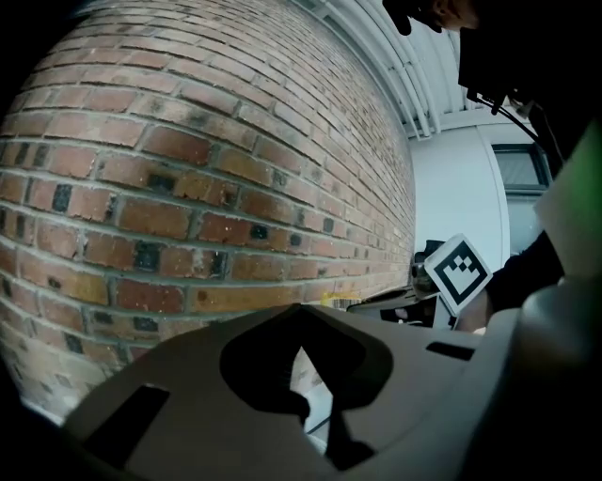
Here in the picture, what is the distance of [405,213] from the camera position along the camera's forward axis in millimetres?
1027

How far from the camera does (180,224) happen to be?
17.1cm

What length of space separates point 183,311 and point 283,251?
20.9 centimetres

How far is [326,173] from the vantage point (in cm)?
36.4

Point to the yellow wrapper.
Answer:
(333, 298)

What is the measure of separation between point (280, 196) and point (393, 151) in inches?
42.68

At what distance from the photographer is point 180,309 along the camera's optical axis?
6.64 inches

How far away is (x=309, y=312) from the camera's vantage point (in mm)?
92

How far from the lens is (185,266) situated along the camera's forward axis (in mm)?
178

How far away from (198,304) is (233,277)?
0.246 ft

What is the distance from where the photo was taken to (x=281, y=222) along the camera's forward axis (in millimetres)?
283

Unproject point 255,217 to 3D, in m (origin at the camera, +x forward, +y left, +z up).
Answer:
(0.248, 0.078, 0.036)

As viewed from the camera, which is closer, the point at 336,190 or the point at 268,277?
the point at 268,277

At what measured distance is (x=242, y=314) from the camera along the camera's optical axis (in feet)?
0.770

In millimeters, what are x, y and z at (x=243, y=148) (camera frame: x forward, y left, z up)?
(223, 100, 161)

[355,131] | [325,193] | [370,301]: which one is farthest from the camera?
[355,131]

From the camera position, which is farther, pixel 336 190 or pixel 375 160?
pixel 375 160
